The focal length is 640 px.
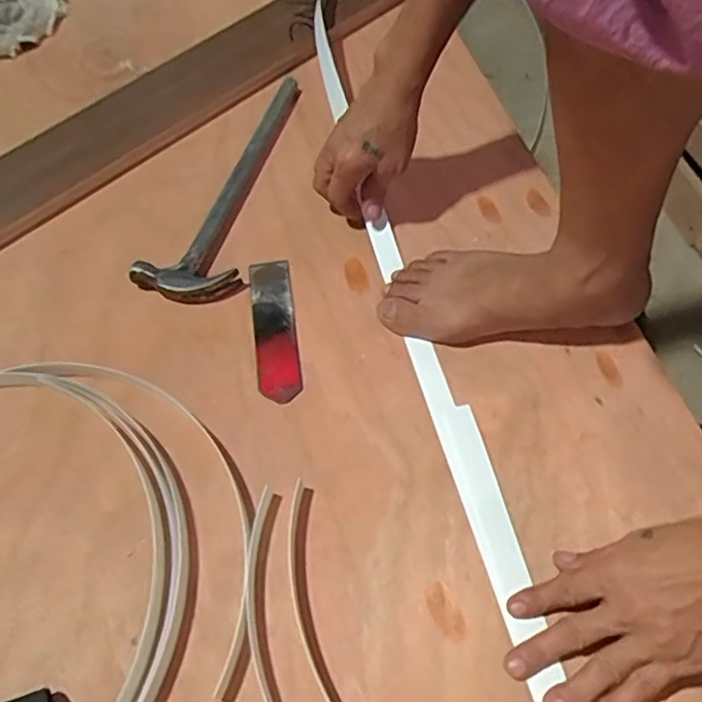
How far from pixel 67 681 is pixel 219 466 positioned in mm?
181

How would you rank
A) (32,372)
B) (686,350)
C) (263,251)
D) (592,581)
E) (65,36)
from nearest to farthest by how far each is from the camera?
(592,581) < (32,372) < (263,251) < (65,36) < (686,350)

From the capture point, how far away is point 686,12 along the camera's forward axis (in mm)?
238

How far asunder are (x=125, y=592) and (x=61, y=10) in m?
0.70

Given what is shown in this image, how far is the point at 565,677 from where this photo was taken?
432 millimetres

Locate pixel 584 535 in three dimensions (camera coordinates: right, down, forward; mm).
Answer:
(173, 137, 478)

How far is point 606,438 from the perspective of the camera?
51.5 centimetres

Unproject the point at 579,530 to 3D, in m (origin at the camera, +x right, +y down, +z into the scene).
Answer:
(0.170, 0.134, 0.480)

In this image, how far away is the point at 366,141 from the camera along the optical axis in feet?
1.84

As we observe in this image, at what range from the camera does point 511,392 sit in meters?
0.54

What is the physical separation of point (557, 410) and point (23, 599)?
44.3 centimetres

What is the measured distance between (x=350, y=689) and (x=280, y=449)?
185mm

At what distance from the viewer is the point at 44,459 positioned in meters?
0.54

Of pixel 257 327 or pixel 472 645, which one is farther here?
pixel 257 327

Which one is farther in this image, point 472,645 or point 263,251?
point 263,251

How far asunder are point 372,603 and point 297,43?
61.3 centimetres

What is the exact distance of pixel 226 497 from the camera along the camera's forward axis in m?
0.51

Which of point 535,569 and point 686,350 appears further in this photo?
point 686,350

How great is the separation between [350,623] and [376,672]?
3.7 centimetres

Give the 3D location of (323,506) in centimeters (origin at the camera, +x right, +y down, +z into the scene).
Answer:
(-2.2, 12.3, 51.0)

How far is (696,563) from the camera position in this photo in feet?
1.30

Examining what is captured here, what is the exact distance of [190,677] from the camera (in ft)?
1.49

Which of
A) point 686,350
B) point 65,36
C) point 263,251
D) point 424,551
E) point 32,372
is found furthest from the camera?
point 686,350
